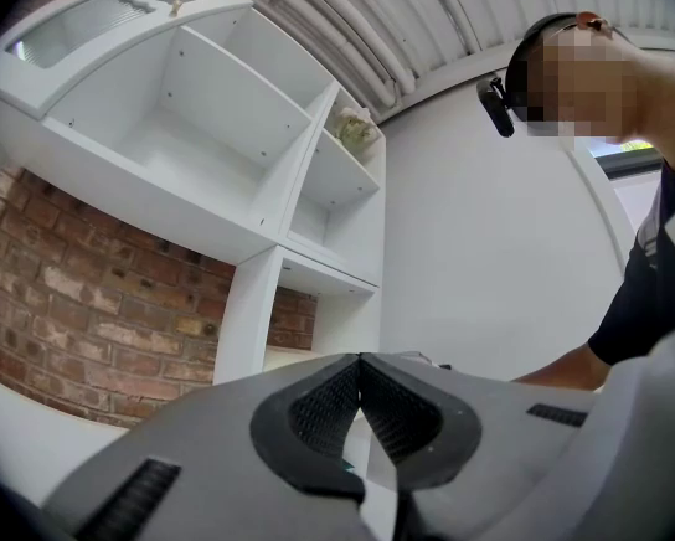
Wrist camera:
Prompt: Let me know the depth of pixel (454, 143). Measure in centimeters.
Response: 83.4

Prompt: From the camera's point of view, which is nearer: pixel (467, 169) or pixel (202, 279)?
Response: pixel (202, 279)

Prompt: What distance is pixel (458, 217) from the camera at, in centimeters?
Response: 73.7

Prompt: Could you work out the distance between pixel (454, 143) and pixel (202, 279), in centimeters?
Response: 136.6

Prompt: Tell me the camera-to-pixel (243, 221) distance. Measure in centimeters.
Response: 26.8

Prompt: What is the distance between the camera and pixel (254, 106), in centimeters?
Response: 36.0

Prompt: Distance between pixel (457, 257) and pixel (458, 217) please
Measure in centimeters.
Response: 19.8

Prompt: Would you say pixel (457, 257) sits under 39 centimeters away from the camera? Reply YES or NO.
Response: NO

